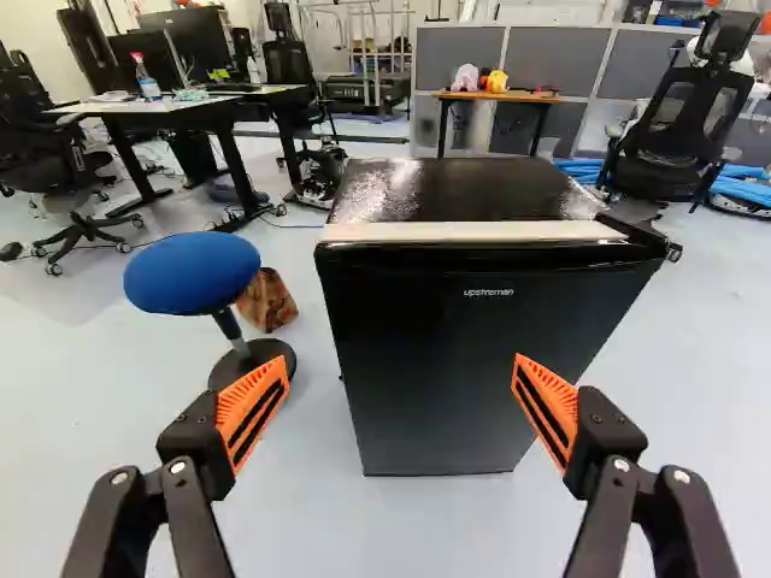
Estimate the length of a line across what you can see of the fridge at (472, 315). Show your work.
Actual span ≈ 45.4 cm
Endpoints: (329, 319), (627, 311)
Span in pixels = √((627 - 329)² + (319 - 311)²) = 298 px
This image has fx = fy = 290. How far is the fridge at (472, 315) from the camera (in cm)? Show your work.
Depth = focal length · actual span / span in pixels = 290 · 45.4 / 298 = 44.2 cm
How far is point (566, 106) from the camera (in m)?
2.58
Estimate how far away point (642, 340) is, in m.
1.28
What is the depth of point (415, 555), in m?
0.74
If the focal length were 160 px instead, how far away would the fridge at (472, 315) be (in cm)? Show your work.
Depth = focal length · actual span / span in pixels = 160 · 45.4 / 298 = 24.4 cm
